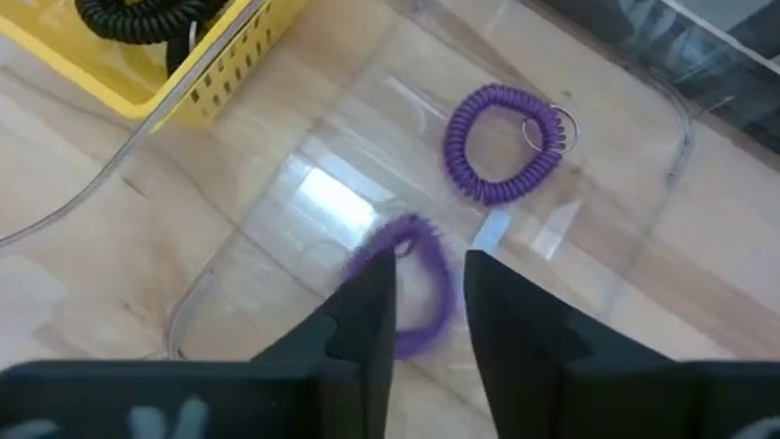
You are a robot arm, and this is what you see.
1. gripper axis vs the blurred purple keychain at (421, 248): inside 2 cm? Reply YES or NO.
NO
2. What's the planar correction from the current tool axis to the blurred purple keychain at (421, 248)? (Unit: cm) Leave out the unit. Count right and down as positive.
[0.3, 3.3]
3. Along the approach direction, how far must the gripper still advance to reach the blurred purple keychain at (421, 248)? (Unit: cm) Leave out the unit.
7.1
